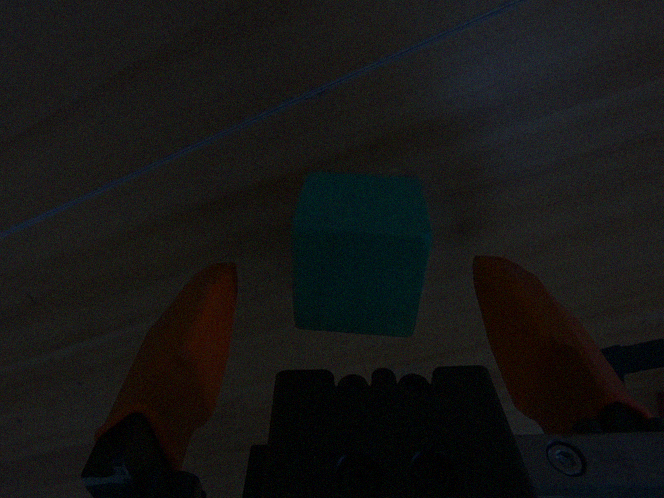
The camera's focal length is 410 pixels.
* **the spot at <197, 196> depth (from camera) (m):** 0.16
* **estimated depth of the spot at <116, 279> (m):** 0.19
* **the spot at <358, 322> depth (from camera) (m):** 0.13
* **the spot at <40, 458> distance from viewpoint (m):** 0.29
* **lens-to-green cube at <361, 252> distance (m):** 0.12
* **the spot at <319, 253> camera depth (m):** 0.12
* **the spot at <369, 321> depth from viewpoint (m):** 0.13
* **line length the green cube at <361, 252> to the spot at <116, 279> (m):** 0.13
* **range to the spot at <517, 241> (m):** 0.16
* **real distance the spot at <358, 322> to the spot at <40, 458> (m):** 0.29
